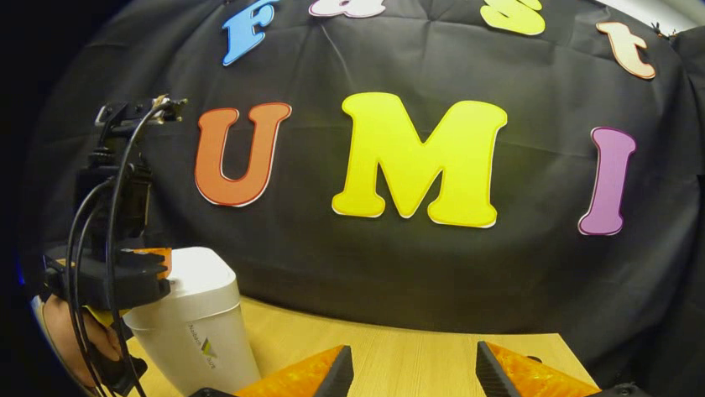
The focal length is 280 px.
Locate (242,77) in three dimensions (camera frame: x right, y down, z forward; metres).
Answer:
(-0.363, -0.424, 0.704)

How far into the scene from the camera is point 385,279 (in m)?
0.61

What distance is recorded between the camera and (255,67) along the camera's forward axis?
2.264 feet

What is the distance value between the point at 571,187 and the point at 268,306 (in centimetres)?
89.9

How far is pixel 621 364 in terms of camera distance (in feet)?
1.20

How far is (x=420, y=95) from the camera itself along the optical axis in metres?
0.56

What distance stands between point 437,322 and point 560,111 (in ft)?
2.26

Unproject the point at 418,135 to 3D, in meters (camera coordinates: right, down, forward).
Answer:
(0.136, -0.157, 0.556)

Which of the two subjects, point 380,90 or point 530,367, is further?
point 380,90

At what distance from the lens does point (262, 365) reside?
46.6 cm

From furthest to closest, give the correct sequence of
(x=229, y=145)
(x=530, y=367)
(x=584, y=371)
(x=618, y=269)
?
(x=229, y=145), (x=618, y=269), (x=584, y=371), (x=530, y=367)

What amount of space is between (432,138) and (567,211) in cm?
36.1

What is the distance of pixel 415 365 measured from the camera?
47.9 cm

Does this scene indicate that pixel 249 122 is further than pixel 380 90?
Yes

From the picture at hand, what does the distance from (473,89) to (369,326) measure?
0.73 metres

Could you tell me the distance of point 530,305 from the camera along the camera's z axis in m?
0.52

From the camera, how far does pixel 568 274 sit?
1.547ft

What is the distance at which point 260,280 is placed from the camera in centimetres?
71.5

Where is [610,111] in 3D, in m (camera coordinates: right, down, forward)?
(0.606, -0.288, 0.401)

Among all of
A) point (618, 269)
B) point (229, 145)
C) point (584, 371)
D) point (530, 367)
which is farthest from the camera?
point (229, 145)

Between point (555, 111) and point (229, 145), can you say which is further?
point (229, 145)

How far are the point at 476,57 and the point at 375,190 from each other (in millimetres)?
449

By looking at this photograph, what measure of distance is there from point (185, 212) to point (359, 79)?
2.257 feet
